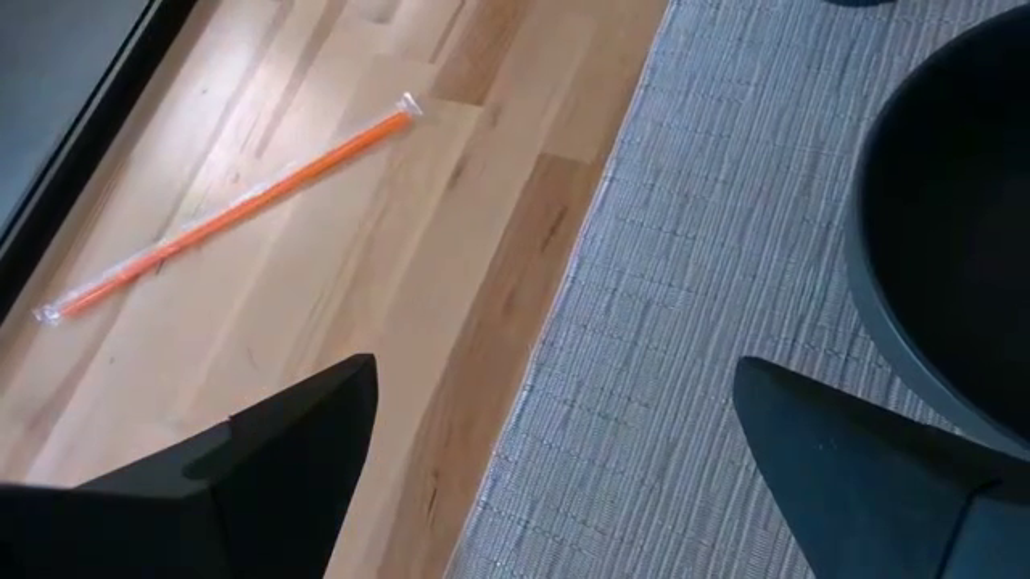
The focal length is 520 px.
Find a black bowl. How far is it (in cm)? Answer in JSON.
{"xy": [939, 225], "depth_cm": 19.6}
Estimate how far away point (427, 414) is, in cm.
25.3
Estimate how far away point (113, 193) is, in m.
0.362
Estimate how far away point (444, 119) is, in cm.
30.2
